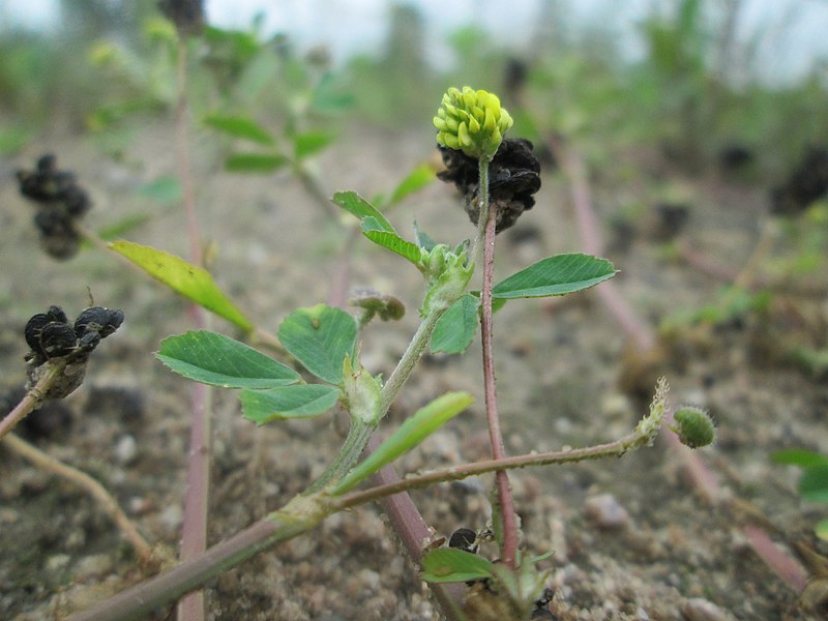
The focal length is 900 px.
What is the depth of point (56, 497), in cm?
7.7
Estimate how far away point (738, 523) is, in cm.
8.0
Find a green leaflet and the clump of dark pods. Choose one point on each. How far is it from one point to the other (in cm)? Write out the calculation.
Green leaflet: at (223, 361), depth: about 6.4 cm
Clump of dark pods: at (501, 180), depth: about 6.6 cm
Difference in the image plane: about 2.4 cm
Depth difference = 6.6 - 6.4 = 0.2 cm
Straight-line distance = sqrt(difference in the image plane^2 + depth difference^2) = sqrt(2.4^2 + 0.2^2) = 2.4 cm
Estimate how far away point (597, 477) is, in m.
0.086
